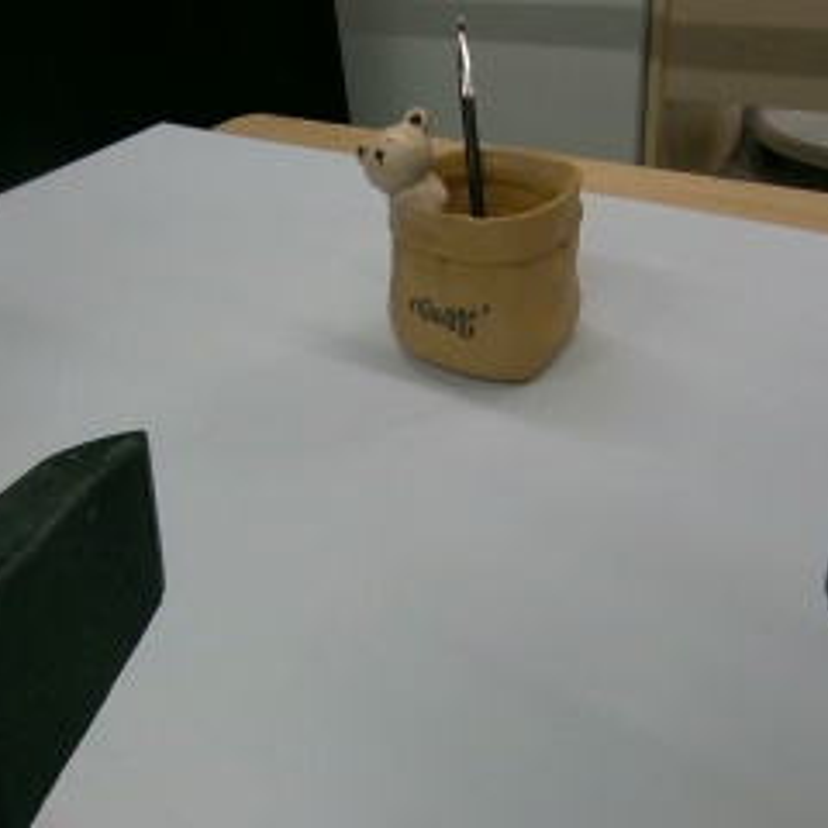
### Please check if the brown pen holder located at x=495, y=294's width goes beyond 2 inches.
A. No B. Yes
B

